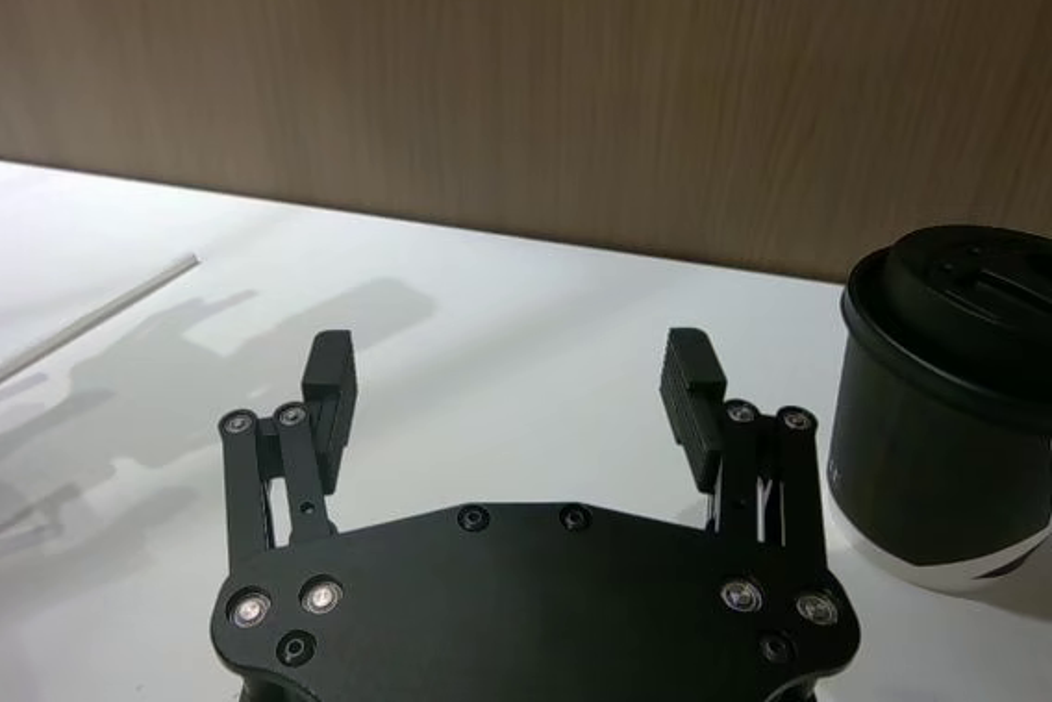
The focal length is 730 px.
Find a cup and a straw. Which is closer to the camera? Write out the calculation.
Cup: pixel (951, 389), depth ≈ 19.9 cm
Straw: pixel (36, 351), depth ≈ 37.0 cm
Depths: 19.9 < 37.0
Answer: cup
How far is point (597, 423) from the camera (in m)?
0.324
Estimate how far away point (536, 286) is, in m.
0.409
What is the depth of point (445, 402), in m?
0.335
